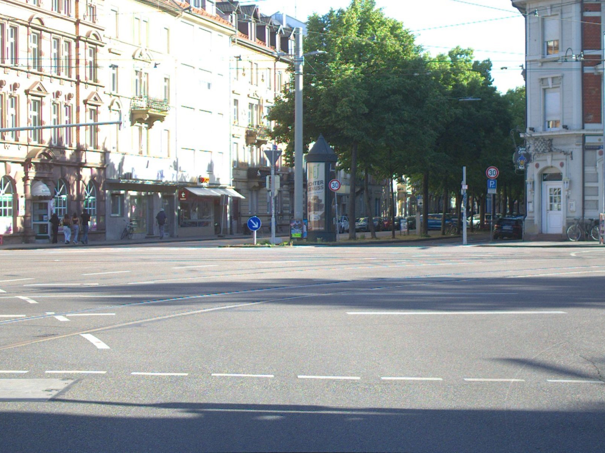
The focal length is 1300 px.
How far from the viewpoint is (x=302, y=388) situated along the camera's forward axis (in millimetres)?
10406

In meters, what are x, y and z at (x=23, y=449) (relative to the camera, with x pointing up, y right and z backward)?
(-1.32, -1.66, -7.69)

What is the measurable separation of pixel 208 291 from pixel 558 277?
7.42m

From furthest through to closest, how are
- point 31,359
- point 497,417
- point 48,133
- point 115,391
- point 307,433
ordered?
point 48,133, point 31,359, point 115,391, point 497,417, point 307,433

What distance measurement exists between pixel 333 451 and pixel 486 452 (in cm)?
93

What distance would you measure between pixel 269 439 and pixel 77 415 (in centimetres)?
148

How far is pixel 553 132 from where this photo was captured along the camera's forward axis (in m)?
58.8

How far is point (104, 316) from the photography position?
16219mm

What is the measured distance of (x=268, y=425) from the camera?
8.57 metres

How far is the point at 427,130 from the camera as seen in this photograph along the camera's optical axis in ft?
227

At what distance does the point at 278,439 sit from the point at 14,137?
59.7 m

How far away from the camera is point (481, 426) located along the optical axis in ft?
28.8

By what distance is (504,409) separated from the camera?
31.1ft

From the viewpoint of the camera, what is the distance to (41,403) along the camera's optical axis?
9143 mm

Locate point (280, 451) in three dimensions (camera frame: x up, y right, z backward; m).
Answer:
(-1.34, -0.14, -7.75)

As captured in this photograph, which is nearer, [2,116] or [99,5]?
[2,116]

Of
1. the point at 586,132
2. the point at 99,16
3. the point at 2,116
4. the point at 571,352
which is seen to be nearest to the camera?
the point at 571,352

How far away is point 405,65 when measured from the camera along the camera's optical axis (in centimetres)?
6951

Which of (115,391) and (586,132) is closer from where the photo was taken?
(115,391)

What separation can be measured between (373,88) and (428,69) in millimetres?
4623

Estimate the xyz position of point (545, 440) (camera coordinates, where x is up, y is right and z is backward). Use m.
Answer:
(-1.38, 1.57, -8.39)

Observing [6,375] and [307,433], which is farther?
[6,375]

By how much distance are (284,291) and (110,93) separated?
5630 cm
